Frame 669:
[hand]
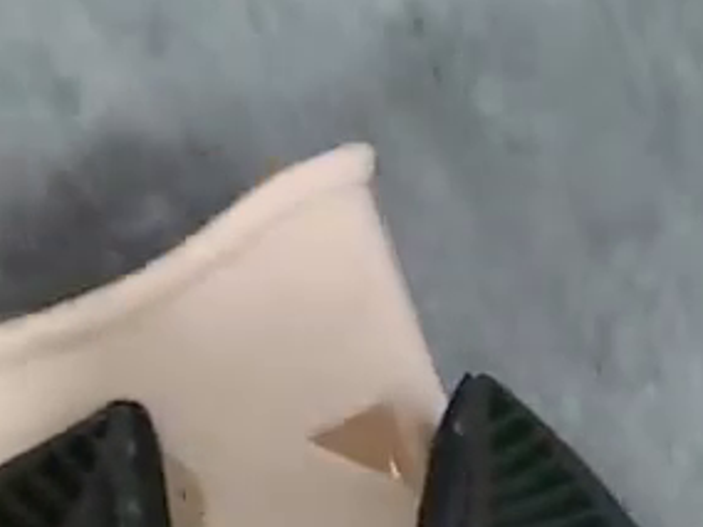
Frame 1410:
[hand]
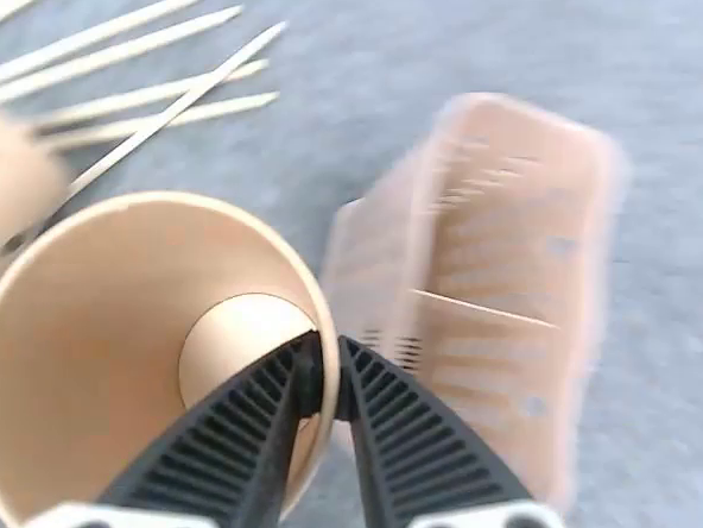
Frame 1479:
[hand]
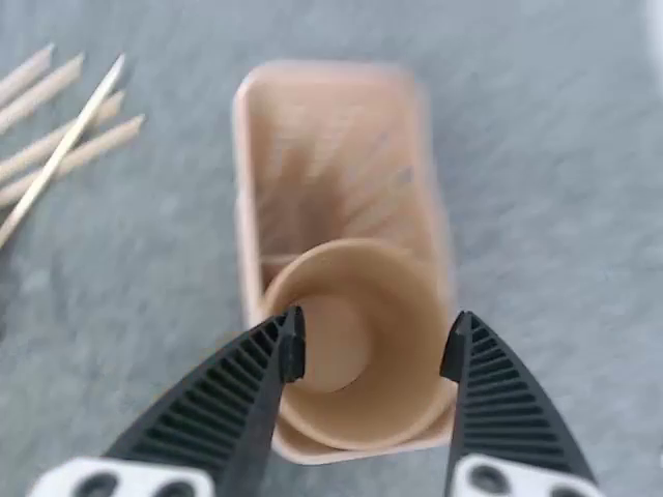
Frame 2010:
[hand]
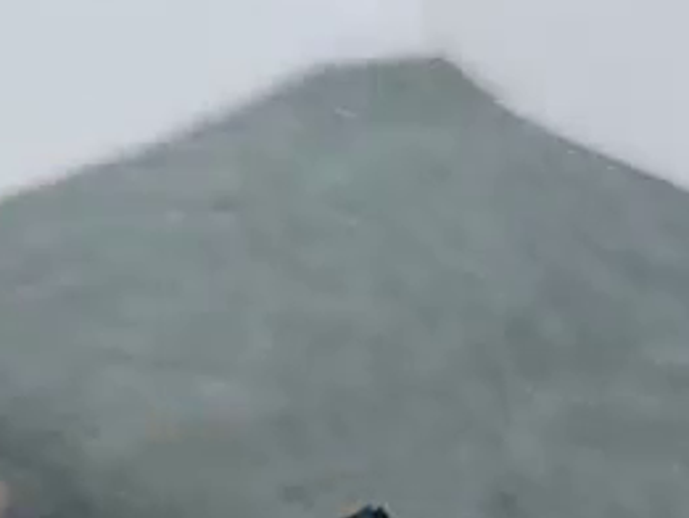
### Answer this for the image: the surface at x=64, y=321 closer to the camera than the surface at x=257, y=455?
no

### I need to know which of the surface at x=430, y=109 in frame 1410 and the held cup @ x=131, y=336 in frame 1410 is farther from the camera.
the surface at x=430, y=109 in frame 1410

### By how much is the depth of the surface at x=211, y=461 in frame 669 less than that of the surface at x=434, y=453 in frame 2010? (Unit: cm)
24.5 cm

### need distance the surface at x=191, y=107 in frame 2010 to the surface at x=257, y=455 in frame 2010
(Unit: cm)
roughly 23.8 cm

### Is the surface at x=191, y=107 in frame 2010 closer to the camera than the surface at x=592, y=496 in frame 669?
no

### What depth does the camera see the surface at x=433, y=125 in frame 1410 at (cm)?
roughly 37.0 cm

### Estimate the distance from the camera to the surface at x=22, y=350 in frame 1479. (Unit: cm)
roughly 28.2 cm

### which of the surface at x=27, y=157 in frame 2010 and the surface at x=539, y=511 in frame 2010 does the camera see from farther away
the surface at x=27, y=157 in frame 2010

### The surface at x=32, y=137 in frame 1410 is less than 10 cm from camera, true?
no

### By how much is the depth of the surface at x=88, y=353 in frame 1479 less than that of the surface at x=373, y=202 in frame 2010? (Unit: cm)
22.2 cm

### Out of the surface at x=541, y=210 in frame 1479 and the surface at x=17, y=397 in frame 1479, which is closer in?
the surface at x=17, y=397 in frame 1479

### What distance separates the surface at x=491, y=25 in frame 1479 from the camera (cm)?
roughly 38.0 cm

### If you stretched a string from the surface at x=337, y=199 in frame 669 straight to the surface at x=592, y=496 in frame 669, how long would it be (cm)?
roughly 5.0 cm

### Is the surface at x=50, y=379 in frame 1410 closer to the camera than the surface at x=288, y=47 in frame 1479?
yes

